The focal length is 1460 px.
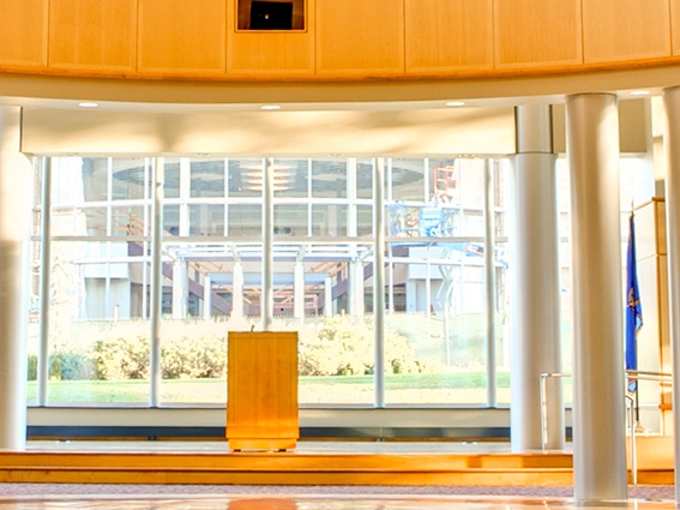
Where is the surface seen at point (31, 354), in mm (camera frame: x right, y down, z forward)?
(-3225, 1040, 15135)

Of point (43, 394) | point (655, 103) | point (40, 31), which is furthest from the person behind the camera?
point (43, 394)

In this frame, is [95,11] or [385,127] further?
[385,127]

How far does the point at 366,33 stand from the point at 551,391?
15.4 feet

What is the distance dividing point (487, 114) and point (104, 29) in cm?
493

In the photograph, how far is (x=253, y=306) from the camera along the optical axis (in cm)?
1541

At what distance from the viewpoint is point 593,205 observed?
29.4 feet

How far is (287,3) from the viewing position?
886cm

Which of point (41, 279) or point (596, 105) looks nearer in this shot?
point (596, 105)

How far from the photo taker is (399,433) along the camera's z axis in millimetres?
15024

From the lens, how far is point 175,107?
9.38 meters

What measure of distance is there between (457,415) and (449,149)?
350 centimetres

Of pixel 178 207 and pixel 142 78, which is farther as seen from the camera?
pixel 178 207

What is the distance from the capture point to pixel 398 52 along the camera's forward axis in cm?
869

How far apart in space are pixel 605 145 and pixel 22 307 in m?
5.61

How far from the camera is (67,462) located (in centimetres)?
1078

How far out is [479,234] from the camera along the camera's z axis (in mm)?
15252

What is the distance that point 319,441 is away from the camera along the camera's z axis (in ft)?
49.4

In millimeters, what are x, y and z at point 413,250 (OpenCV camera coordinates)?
(753, -50, 15297)

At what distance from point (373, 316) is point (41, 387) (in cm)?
354

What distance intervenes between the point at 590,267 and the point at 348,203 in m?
6.70

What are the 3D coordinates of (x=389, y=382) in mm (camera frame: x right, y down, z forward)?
(501, 1320, 15222)

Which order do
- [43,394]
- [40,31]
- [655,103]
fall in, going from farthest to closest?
[43,394], [655,103], [40,31]
